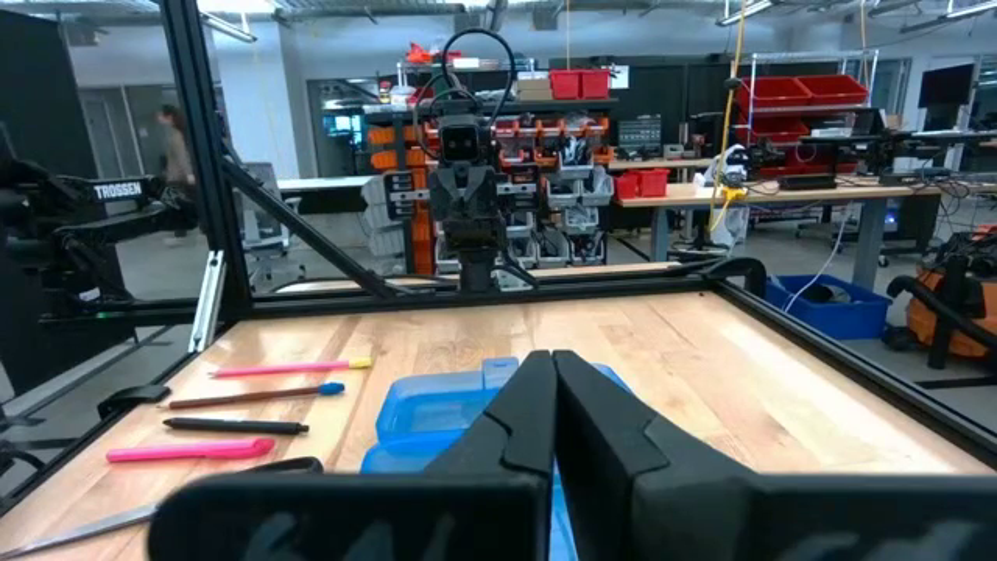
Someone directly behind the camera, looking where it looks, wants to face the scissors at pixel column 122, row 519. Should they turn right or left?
left
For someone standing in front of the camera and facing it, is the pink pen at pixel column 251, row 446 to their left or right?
right
